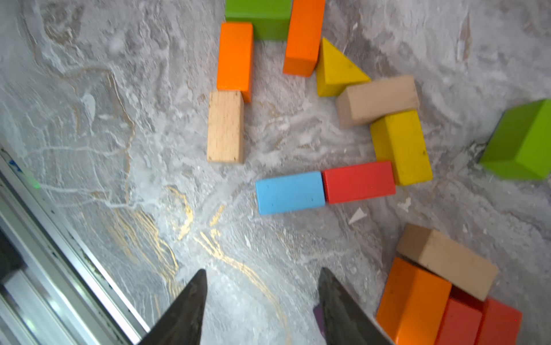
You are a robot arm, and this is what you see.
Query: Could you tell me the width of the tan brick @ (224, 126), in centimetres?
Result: about 3 centimetres
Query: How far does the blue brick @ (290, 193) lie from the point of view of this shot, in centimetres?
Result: about 17 centimetres
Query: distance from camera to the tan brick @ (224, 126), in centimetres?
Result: about 17 centimetres
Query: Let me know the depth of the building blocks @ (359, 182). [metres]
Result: about 0.17 metres
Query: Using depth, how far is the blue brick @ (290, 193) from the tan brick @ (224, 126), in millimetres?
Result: about 78 millimetres
